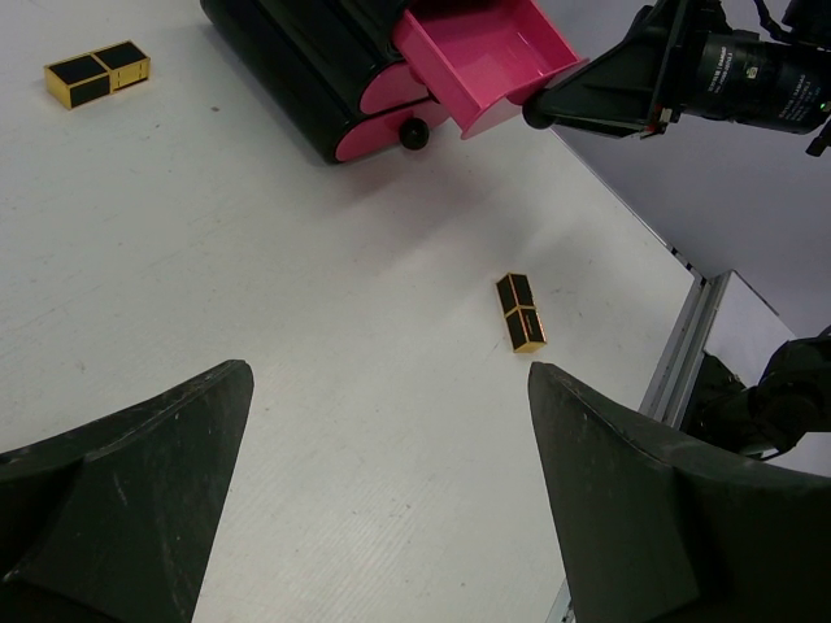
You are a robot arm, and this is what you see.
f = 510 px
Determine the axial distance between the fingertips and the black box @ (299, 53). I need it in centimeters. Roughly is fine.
35 centimeters
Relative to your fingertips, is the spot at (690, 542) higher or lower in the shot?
Lower
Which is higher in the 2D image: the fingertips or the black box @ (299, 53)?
The black box @ (299, 53)
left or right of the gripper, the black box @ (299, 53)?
Left
